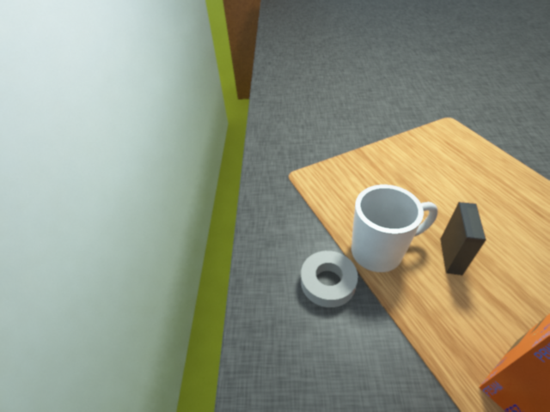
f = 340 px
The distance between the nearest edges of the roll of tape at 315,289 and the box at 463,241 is 10.9 cm.
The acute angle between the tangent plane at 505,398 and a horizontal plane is 90 degrees.
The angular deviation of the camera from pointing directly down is 43 degrees.
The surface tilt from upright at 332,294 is 88 degrees.
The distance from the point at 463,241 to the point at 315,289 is 16.9 cm.
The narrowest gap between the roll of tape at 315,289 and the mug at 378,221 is 1.2 cm.
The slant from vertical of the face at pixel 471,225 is 90 degrees.
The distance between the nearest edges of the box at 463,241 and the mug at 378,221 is 1.8 cm.
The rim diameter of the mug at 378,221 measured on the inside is 6.3 cm.
